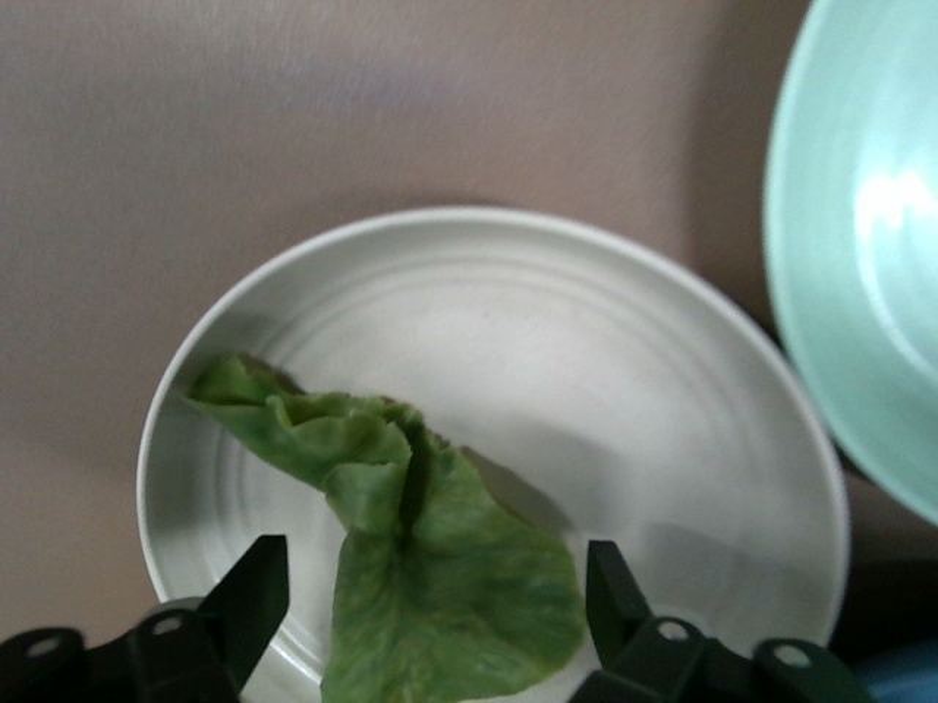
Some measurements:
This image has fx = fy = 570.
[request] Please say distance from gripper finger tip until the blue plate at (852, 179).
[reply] Distance is 145 millimeters.
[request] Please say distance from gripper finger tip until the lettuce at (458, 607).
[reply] Distance is 18 millimeters.
